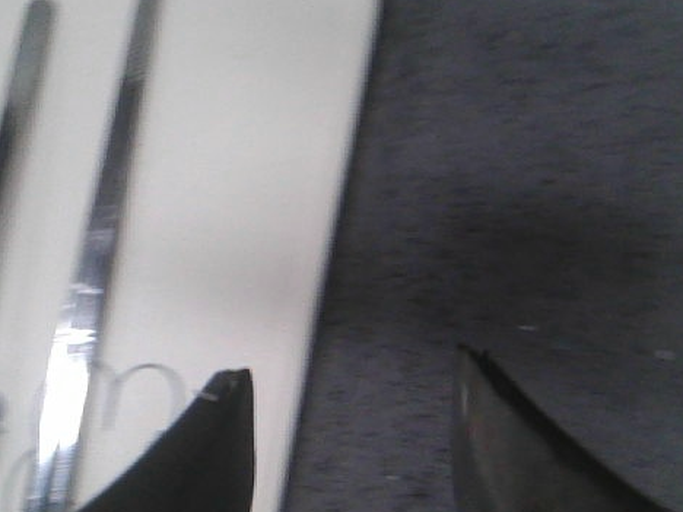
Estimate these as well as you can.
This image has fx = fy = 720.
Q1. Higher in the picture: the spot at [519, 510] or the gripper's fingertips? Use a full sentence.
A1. The gripper's fingertips are higher in the picture.

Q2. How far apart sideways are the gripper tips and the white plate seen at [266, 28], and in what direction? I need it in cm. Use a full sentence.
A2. Measured sideways from the fingers, the position of the white plate seen at [266, 28] is 3.1 centimetres left.

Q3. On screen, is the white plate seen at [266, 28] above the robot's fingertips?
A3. Yes.

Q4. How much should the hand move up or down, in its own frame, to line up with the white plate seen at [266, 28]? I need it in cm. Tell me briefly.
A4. Shift 4.7 centimetres up.

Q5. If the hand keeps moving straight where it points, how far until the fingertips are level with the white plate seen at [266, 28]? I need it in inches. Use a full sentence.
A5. Moving straight along its axis, the tool tip reaches the level of the white plate seen at [266, 28] after 6.3 inches.

